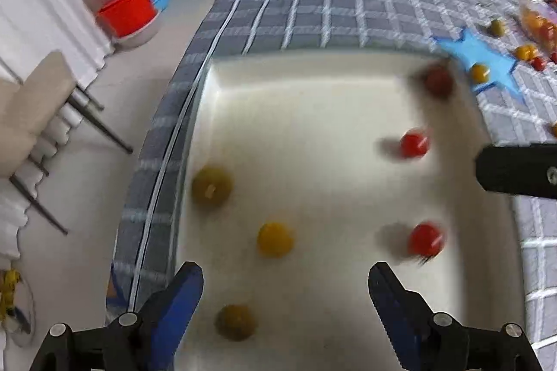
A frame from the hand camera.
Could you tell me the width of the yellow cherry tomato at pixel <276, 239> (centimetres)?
2.1 cm
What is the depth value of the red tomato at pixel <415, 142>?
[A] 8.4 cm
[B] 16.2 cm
[B]
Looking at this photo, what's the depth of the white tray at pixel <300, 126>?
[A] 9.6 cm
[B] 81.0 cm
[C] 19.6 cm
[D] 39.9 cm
[C]
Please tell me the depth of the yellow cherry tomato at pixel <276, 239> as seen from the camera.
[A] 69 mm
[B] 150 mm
[B]
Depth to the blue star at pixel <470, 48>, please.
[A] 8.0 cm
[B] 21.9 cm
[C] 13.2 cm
[B]
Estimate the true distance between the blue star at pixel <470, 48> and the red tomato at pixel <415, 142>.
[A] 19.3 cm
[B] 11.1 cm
[A]
